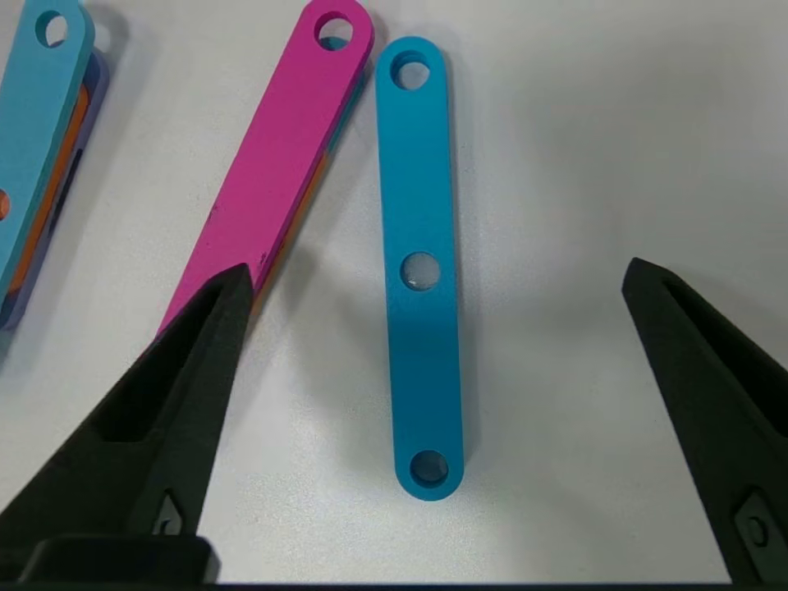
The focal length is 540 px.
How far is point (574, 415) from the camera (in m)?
0.136
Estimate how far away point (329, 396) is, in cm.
14.6
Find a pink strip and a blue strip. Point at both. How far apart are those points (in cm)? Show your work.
Pink strip: pixel (314, 76), depth ≈ 13.2 cm
Blue strip: pixel (413, 109), depth ≈ 13.4 cm
Difference across the image ≈ 2.6 cm
Depth difference = 13.4 - 13.2 = 0.2 cm
Total distance = √(difference across the image² + depth difference²) = √(2.6² + 0.2²) = 2.6 cm
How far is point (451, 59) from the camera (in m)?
0.139
